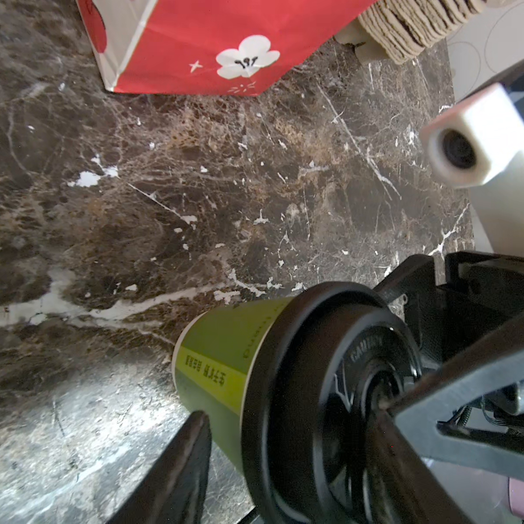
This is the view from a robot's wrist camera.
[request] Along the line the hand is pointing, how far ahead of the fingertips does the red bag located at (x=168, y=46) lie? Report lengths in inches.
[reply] 3.9 inches.
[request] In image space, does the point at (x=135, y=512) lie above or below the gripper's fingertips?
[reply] Below.
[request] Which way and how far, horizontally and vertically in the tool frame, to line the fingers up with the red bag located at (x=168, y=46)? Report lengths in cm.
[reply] Left: 5.4 centimetres, then up: 11.0 centimetres.
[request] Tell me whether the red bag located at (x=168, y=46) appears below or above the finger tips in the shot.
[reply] Above.
